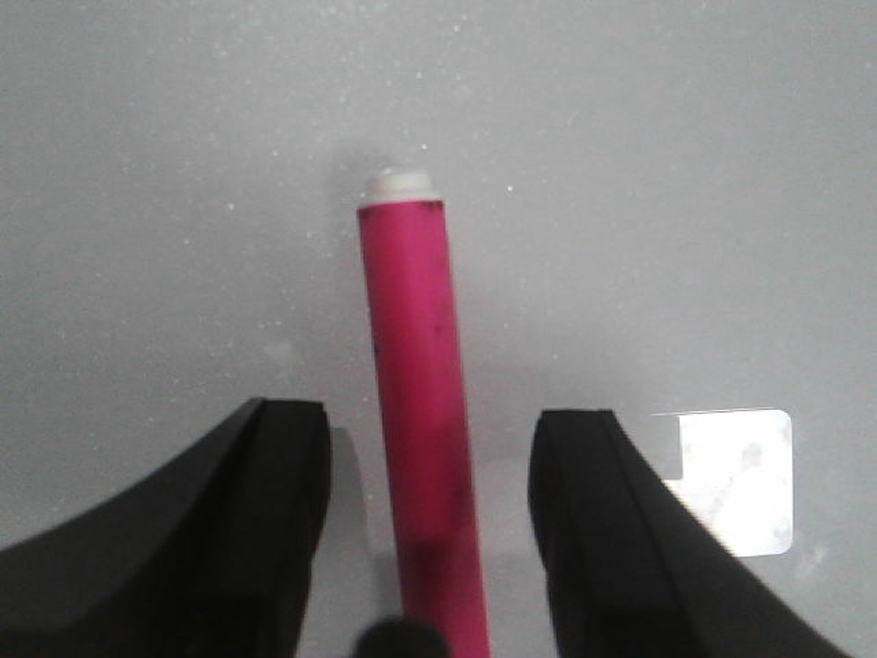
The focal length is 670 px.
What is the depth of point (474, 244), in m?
0.134
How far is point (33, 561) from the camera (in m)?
0.067
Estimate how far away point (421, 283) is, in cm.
11.9
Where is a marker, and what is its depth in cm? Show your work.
Position in the image: (406, 257)
Edges: (382, 420), (465, 410)
Apparent size = √((465 - 382)² + (420 - 410)²) = 84 px
True size ≈ 1.5 cm
Depth = focal length · true size / apparent size = 670 · 1.5 / 84 = 12.0 cm
